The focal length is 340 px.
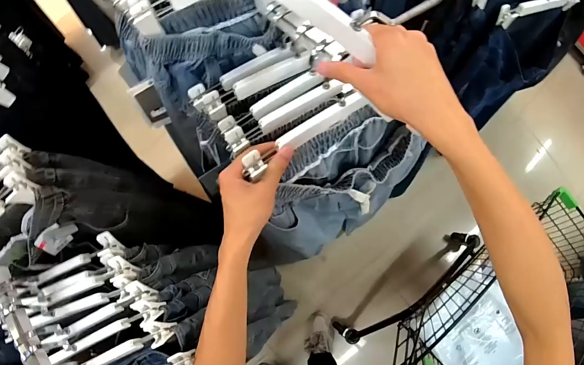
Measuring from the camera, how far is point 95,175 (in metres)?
0.455

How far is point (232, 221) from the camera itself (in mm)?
418

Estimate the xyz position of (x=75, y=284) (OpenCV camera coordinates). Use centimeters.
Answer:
(-31.0, 13.5, 39.9)

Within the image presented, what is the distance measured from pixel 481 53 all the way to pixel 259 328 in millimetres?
734

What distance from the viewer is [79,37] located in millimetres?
1862

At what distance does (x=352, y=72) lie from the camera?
305mm

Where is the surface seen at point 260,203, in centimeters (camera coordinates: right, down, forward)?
(-3.8, 2.5, 41.9)

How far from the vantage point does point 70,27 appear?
1.870m

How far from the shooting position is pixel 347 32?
28.1 cm

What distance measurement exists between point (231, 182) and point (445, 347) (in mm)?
917

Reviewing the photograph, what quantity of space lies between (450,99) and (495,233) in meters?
0.124

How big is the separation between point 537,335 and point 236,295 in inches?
13.79

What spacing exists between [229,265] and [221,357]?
0.383ft

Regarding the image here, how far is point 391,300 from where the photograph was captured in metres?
1.404

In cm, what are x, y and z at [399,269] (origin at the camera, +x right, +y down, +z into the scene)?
(50.2, 39.6, 148.9)

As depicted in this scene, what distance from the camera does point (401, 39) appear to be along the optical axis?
0.870 ft

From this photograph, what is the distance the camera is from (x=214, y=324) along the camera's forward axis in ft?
1.277
